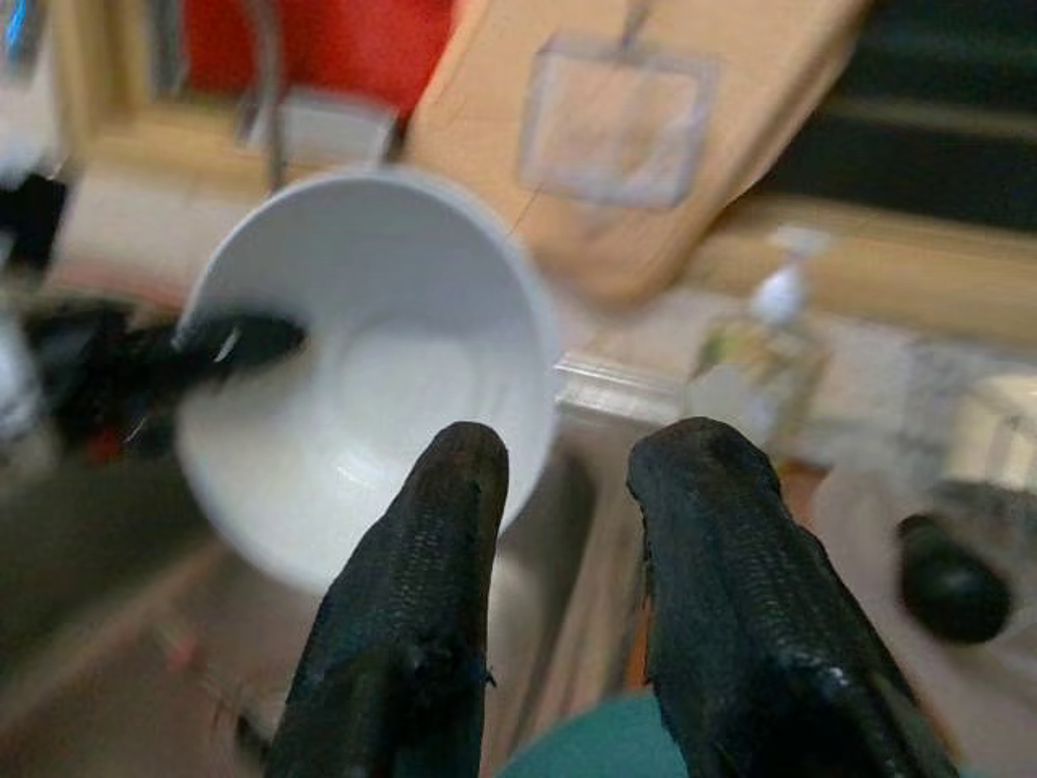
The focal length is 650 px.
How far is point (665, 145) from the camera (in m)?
0.476
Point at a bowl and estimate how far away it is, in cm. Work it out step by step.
Pixel: (423, 308)
Edge pixels: (179, 435), (548, 303)
Size in the image = √((548 − 179)² + (435 − 303)²) = 392 px
True size ≈ 17.1 cm
Distance = focal length × true size / size in the image = 650 × 17.1 / 392 = 28.4 cm
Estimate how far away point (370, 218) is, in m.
0.286
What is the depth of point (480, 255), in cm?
27.9
